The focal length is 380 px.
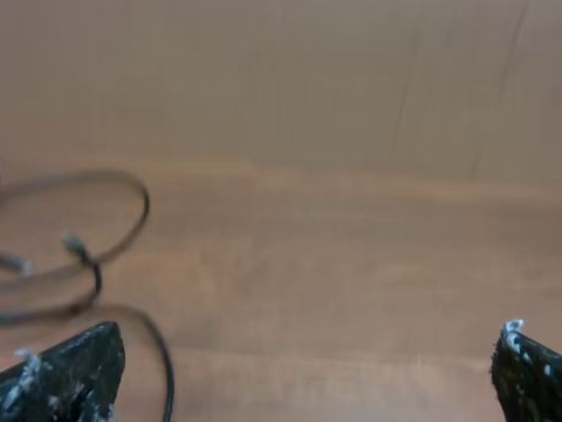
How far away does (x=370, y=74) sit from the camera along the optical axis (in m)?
0.55

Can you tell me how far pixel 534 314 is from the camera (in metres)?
0.34

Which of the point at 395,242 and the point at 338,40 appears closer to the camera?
the point at 395,242

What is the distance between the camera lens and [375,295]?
35.9 cm

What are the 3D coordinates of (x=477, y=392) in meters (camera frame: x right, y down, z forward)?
(0.147, 0.136, 0.271)

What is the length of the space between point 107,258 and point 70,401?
0.34 meters

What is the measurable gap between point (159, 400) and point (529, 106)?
0.63m

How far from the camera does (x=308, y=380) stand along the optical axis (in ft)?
0.92

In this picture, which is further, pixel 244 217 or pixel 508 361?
pixel 244 217

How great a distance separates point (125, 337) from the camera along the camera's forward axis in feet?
1.02

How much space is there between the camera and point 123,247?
41.3 centimetres

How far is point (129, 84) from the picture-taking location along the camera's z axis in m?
0.58

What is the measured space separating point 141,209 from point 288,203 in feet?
0.60

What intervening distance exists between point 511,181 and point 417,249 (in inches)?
11.78

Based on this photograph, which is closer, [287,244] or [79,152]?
[287,244]

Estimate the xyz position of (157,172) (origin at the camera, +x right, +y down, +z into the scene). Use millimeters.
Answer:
(-178, -55, 570)

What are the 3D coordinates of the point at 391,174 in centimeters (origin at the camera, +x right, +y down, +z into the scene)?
(17.9, -6.0, 60.3)

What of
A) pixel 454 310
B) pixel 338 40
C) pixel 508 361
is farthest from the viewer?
pixel 338 40

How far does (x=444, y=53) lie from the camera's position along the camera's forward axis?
533 millimetres

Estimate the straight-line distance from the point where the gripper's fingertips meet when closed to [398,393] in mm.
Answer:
217

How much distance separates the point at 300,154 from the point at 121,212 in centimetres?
28.4

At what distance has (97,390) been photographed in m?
0.09

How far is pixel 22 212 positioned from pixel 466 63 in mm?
617

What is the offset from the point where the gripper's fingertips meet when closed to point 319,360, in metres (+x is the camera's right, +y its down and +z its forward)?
(0.023, 0.083, 0.200)

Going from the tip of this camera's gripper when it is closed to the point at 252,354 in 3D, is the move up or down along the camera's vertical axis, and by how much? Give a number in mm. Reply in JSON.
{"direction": "down", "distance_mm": 78}

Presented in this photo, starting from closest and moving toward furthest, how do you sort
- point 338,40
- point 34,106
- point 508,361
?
point 508,361, point 338,40, point 34,106

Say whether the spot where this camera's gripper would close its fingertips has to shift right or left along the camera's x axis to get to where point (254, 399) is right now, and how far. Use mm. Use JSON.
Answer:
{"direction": "left", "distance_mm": 25}
